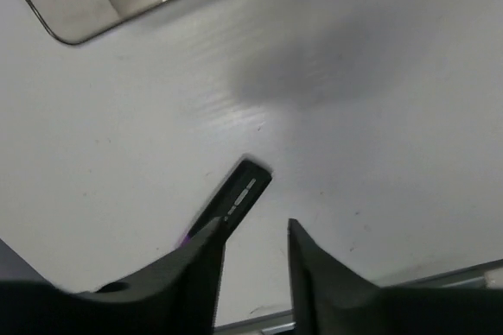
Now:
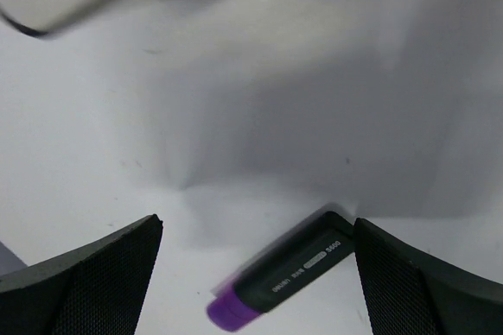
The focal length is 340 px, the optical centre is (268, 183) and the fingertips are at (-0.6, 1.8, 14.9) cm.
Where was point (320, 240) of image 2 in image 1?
[242, 180]
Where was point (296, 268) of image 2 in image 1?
[230, 206]
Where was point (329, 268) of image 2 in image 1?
[255, 201]
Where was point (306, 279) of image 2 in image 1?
[239, 214]
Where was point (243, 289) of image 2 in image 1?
[197, 232]
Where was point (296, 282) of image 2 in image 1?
[233, 218]
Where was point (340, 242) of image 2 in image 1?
[256, 178]
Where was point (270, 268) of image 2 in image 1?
[213, 208]
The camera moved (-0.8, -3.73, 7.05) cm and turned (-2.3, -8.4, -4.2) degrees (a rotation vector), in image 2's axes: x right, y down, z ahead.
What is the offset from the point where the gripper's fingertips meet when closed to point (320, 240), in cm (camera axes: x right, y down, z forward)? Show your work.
In image 1: (242, 180)
Lens distortion: small
Without the rotation = (242, 180) rotated by (2.3, 8.4, 4.2) degrees = (293, 166)
Parallax in y = 166 − 240 = -74 px
Pixels from centre = 166 − 183 = -17 px
Depth = (focal length × move down − pixels from centre × move ahead) / parallax = (340 × (-3.73) − (-17) × 7.05) / (-74) = (-1268.2 − (-119.85)) / (-74) = -1148.35 / (-74) = 15.5 cm
Right of the camera = (x − centre x) × depth / focal length = (320 − 268) × 15.5 / 340 = 2.4 cm
Down from the camera = (y − centre y) × depth / focal length = (240 − 183) × 15.5 / 340 = 2.6 cm
Offset = (right, down, depth) − fingertips = (2.4, 2.6, 15.5) − (-0.6, 1.8, 14.9) = (3.0, 0.8, 0.6) cm
Would the fingertips close on that exact spot? maybe
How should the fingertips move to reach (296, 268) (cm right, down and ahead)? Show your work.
In image 1: (230, 206)
Lens distortion: small
Without the rotation = (230, 206) rotated by (2.3, 8.4, 4.2) degrees = (279, 191)
Parallax in y = 191 − 268 = -77 px
Pixels from centre = 191 − 183 = 8 px
Depth = (focal length × move down − pixels from centre × move ahead) / parallax = (340 × (-3.73) − 8 × 7.05) / (-77) = (-1268.2 − 56.4) / (-77) = -1324.6 / (-77) = 17.2 cm
Right of the camera = (x − centre x) × depth / focal length = (296 − 268) × 17.2 / 340 = 1.4 cm
Down from the camera = (y − centre y) × depth / focal length = (268 − 183) × 17.2 / 340 = 4.3 cm
Offset = (right, down, depth) − fingertips = (1.4, 4.3, 17.2) − (-0.6, 1.8, 14.9) = (2.0, 2.5, 2.3) cm
Would the fingertips close on that exact spot? no
